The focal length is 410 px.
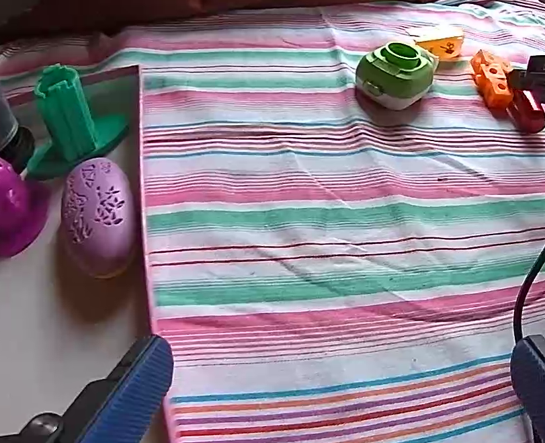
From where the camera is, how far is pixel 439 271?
0.691 feet

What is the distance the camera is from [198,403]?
0.165 meters

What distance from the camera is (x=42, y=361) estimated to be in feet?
0.564

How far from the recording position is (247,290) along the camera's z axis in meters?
0.202

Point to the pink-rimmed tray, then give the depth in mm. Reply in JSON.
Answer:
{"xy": [31, 351], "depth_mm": 174}

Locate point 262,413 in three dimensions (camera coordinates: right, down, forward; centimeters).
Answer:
(-0.7, 8.2, 16.3)

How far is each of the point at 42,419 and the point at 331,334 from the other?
0.140 metres

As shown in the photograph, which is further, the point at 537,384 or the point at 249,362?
the point at 249,362

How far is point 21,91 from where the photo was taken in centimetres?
31.4

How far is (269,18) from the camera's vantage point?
15.21 inches

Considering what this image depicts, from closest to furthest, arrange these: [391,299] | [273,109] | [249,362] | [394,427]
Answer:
[394,427], [249,362], [391,299], [273,109]

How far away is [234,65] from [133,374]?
0.288 m

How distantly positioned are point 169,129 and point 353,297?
168mm

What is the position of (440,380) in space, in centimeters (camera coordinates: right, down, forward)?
(7.6, 7.5, 17.1)

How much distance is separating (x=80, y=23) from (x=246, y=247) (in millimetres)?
325

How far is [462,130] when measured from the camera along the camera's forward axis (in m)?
0.292

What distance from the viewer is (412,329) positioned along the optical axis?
18.9 centimetres

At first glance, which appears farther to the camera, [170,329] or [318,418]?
[170,329]
